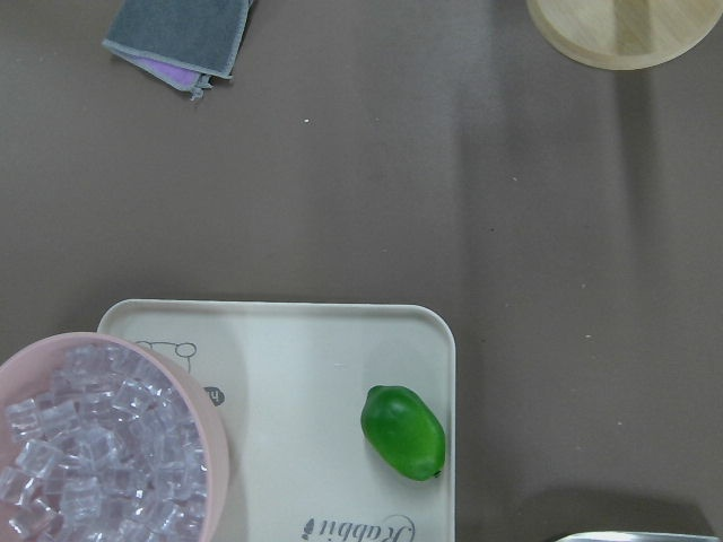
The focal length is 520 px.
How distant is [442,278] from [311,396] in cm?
14.1

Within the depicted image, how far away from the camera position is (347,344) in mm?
418

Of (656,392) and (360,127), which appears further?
(360,127)

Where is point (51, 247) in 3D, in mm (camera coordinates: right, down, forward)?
(-293, -20, 491)

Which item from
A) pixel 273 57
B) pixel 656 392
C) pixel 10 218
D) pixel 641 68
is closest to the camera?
pixel 656 392

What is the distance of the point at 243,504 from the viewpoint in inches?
16.51

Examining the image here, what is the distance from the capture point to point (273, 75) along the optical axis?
1.522 ft

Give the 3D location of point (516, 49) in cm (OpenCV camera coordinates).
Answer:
(12.4, -17.8, 42.2)

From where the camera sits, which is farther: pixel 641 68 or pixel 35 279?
pixel 35 279

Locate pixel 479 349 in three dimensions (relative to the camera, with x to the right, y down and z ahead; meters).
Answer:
(0.089, 0.061, 0.398)

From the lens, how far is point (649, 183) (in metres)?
0.39

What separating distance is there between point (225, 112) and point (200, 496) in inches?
12.48

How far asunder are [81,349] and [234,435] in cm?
13.5

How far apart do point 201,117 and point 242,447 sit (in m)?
0.29

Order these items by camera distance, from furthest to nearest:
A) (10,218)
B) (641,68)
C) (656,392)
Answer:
(10,218) → (641,68) → (656,392)

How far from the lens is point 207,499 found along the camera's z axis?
0.33 metres

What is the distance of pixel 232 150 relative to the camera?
18.24 inches

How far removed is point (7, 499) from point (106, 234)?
0.23m

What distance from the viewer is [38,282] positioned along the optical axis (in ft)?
1.60

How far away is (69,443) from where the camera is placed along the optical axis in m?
0.39

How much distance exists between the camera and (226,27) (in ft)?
1.55

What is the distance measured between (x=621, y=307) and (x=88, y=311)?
1.469 feet

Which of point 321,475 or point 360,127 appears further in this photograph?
point 360,127
